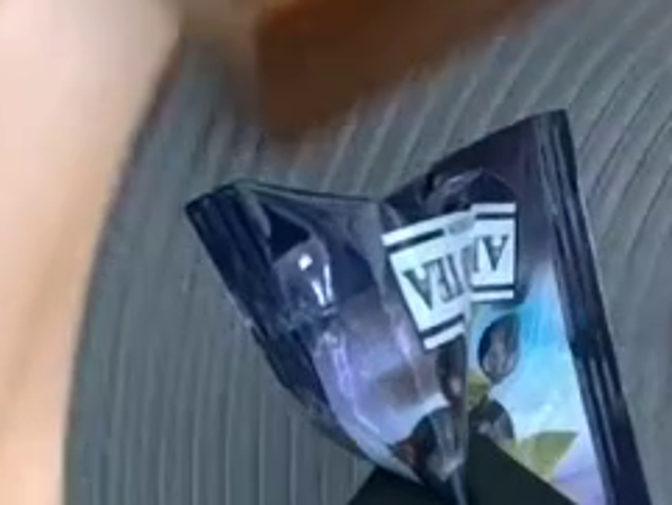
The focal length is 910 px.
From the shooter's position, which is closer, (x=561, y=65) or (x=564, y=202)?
(x=564, y=202)

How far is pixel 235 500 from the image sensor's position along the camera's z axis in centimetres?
14.0

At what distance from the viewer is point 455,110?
158 millimetres

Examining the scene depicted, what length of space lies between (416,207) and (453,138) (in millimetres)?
56

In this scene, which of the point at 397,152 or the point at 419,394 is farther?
the point at 397,152

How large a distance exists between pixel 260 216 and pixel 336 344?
0.016 m

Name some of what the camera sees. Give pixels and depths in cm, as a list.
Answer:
- dark blue sachet [439,316]: 9.8 cm

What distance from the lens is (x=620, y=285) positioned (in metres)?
0.151

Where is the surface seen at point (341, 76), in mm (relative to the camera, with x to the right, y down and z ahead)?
(1, -30, 156)

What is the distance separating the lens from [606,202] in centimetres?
15.5

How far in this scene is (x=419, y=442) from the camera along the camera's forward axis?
8.8 centimetres

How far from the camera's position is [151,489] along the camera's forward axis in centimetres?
14.0

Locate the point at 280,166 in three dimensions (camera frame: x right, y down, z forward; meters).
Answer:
(-0.009, -0.014, 0.154)

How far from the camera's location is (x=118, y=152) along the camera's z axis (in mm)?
155

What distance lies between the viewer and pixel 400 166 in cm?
15.5

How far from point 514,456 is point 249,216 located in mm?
40
